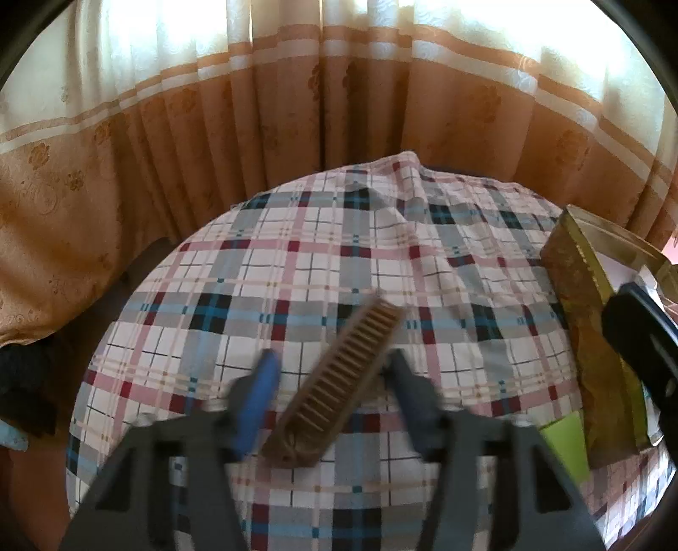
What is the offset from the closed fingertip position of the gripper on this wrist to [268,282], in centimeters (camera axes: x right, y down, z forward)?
(-3.7, -3.9, 1.9)

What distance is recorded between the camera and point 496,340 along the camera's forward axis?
0.129 metres

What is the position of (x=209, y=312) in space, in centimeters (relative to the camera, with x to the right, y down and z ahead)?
(-6.8, 1.2, 13.4)

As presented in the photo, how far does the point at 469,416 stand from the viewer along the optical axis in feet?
0.227

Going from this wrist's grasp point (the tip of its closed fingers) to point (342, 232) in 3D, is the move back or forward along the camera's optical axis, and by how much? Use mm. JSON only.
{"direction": "forward", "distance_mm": 47}

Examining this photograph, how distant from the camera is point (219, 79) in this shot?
0.395m

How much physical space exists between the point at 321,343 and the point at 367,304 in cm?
3.1

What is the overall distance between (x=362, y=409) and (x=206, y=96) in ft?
2.236

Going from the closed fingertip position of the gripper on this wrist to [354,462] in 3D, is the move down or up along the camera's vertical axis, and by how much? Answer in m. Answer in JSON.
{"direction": "down", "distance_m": 0.040}

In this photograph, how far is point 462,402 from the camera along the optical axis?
0.110 metres

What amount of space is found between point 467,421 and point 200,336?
0.422ft

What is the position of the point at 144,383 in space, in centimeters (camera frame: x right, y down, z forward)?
(-9.8, 4.9, 10.4)

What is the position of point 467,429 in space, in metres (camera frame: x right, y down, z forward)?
(0.042, 0.043, 0.064)

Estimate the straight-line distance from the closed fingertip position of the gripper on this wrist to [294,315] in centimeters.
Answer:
3.0

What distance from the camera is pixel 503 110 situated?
0.891 ft

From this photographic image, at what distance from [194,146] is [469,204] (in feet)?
2.305

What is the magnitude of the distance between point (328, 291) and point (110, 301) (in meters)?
1.150

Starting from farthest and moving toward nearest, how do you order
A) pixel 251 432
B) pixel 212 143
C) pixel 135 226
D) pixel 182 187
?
pixel 135 226
pixel 182 187
pixel 212 143
pixel 251 432

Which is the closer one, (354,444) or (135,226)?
(354,444)

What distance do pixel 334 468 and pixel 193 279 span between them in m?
0.132

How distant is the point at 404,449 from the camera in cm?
9.7

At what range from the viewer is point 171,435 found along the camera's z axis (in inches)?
2.32

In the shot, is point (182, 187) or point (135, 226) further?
point (135, 226)

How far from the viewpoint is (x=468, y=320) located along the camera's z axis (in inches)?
5.40

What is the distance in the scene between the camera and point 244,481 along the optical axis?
0.086 meters

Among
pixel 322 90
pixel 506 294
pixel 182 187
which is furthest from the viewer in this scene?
pixel 182 187

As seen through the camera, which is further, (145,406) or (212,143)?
(212,143)
